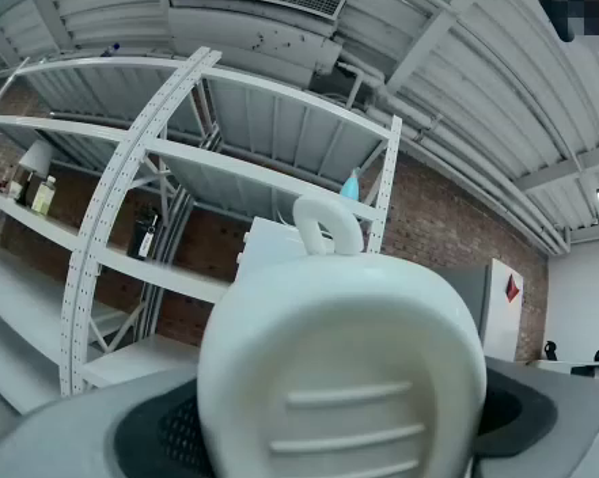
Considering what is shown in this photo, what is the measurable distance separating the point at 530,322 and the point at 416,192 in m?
2.53

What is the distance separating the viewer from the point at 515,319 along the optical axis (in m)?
0.79

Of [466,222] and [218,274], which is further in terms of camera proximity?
[466,222]

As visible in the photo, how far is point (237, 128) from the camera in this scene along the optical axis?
1120 mm

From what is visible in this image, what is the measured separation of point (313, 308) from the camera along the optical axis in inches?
2.89

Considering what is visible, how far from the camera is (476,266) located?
3.168 ft

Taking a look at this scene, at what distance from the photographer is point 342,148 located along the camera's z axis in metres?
1.04

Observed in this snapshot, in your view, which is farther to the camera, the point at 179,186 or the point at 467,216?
the point at 467,216

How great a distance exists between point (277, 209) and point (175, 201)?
0.65 metres

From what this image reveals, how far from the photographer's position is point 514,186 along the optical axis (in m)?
1.24

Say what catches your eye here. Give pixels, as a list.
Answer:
- soap dish [342,421]

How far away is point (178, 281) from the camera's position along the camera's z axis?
1.921ft

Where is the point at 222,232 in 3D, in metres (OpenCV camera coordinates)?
(-0.473, -0.041, 1.255)

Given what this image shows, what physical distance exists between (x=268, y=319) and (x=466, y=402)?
101mm

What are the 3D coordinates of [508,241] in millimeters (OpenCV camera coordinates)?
(2494, -36, 1679)

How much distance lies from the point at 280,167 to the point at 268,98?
533 millimetres

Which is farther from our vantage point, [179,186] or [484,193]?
[484,193]

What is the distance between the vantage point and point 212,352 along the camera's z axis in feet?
0.26
